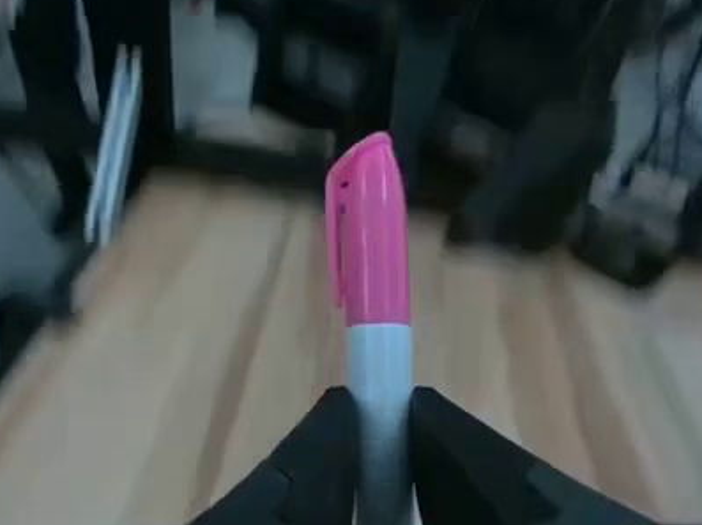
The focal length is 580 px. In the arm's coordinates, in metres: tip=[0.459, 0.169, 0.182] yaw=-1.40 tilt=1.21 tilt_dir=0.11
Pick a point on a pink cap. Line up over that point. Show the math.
Pink cap: pixel (361, 218)
Going straight down, the gripper lands at: (382, 406)
Gap right in the image ≈ -0.009 m
Gap up in the image ≈ 0.021 m
Image right, in the arm's axes = (cos(yaw), sin(yaw)) = (cos(-1.40), sin(-1.40)) = (0.170, -0.985)
Image up, in the arm's axes = (-sin(yaw), cos(yaw)) = (0.985, 0.170)
Move = gap right * image right + gap up * image up = -0.009 * (0.170, -0.985) + 0.021 * (0.985, 0.170) = (0.019, 0.012) m
New position = tip + move = (0.459, 0.169) + (0.019, 0.012) = (0.478, 0.181) m
Length of the move = sqrt(0.019^2 + 0.012^2) = 0.022 m
Lined up already (within 0.02 m)? 0.022 >= 0.02, so no
